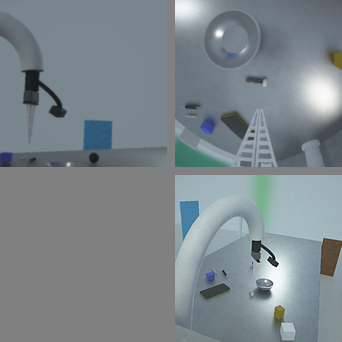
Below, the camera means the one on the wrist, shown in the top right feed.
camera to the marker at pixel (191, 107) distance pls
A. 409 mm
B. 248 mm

B

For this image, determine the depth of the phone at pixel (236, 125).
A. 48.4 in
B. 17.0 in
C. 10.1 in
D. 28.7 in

C

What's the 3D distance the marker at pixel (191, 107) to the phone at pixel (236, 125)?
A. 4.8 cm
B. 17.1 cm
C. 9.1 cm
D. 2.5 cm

B

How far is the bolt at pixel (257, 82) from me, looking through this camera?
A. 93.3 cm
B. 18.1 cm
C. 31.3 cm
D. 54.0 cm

B

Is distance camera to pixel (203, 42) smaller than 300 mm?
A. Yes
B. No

A

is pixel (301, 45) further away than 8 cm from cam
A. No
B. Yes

B

